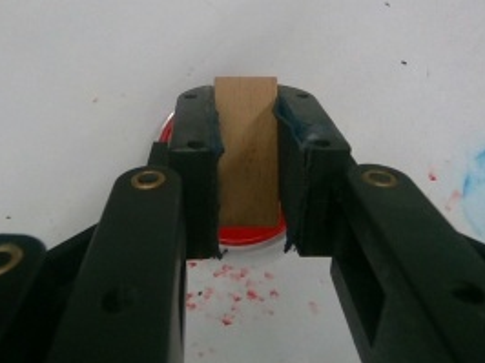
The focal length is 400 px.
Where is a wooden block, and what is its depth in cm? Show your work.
Pixel: (245, 95)
Edges: (245, 76), (248, 224)
Apparent size = √((248 − 245)² + (224 − 76)²) = 148 px
Actual size ≈ 3.8 cm
Depth = focal length × actual size / apparent size = 400 × 3.8 / 148 = 10.3 cm
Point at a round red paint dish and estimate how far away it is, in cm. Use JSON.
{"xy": [237, 236], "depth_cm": 17.8}
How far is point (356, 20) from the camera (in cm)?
20.9
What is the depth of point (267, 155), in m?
0.102
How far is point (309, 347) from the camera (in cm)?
17.8
